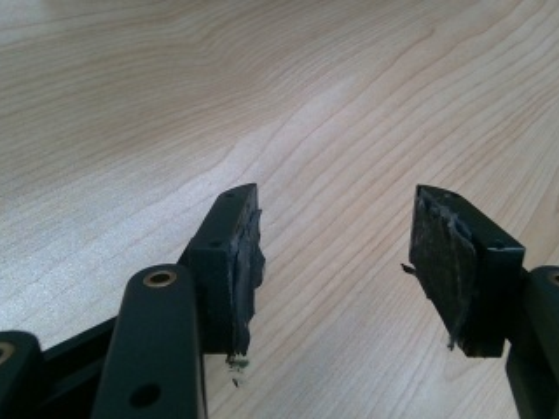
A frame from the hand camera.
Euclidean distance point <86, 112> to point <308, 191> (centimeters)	8.9
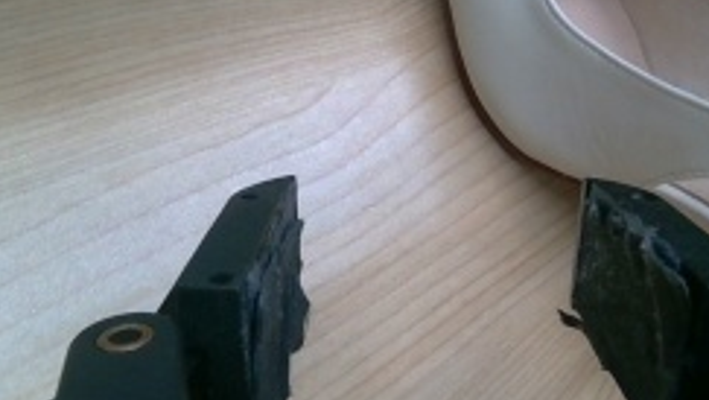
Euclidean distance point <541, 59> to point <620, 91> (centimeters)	2.4
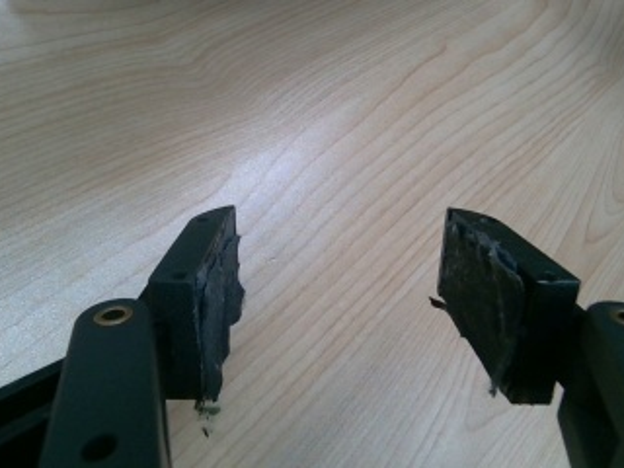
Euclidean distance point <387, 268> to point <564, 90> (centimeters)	19.5
